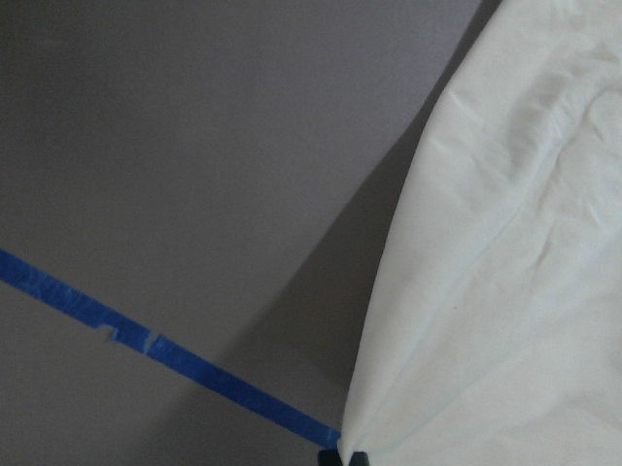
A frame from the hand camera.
<question>When you look at this picture and think about how far things are from the camera, which would you say is nearer, point (475,305) or point (363,348)?
A) point (475,305) B) point (363,348)</question>
<answer>B</answer>
<question>Can you see whether point (598,176) or point (14,366) is farther from the camera?
A) point (14,366) B) point (598,176)</question>
<answer>B</answer>
<question>Compare the depth of point (321,357) and point (97,124); which is closer to the camera?
A) point (321,357) B) point (97,124)</question>
<answer>B</answer>
<question>please estimate depth for point (148,231)
A) 0.277 m B) 0.180 m</question>
<answer>B</answer>
<question>What is the Euclidean distance between point (598,176) and point (148,231)?
A) 0.107 m B) 0.227 m C) 0.051 m</question>
<answer>B</answer>
<question>How far does point (363,348) sit from point (475,305)?
A) 0.110 m B) 0.075 m</question>
<answer>B</answer>
